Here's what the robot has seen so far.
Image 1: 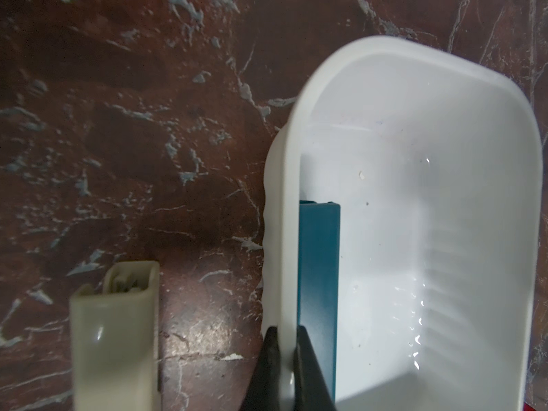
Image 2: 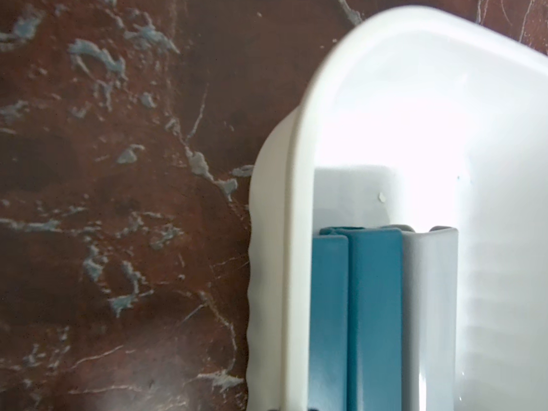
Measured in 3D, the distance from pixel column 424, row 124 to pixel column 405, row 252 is 7.1 cm.
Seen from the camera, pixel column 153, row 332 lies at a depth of 12.4 cm.
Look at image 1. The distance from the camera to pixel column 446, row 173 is 16.8 cm.
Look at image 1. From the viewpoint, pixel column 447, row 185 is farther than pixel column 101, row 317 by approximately 8.1 cm.
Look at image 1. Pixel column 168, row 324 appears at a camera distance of 13.1 cm.
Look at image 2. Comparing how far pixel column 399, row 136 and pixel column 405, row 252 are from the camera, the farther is pixel column 399, row 136.
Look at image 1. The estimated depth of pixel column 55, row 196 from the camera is 10.9 cm.
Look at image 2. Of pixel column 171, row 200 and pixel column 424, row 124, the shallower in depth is pixel column 171, row 200.
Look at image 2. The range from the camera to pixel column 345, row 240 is 12.0 cm.
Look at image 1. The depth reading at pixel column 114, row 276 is 11.1 cm.
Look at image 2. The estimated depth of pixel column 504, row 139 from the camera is 16.7 cm.
